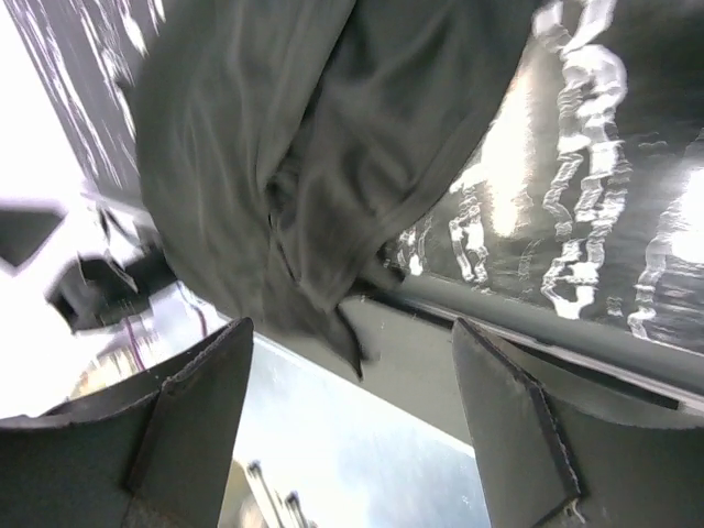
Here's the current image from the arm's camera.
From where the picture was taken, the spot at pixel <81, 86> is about 52.4 cm away.
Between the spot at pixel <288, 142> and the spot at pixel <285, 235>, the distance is 8.6 cm.
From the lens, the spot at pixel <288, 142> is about 33.3 cm away.
